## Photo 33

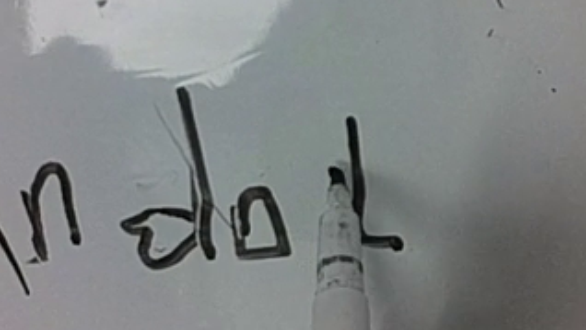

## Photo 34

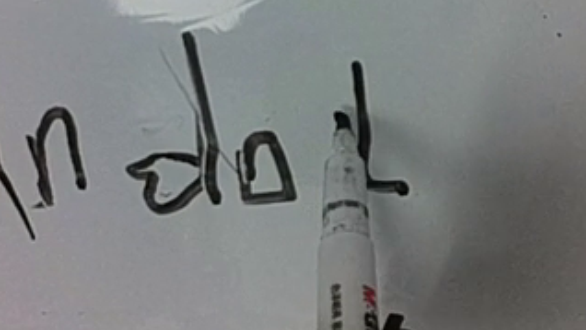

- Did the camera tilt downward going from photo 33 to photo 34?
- yes
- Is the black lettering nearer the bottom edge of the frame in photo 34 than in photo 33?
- no
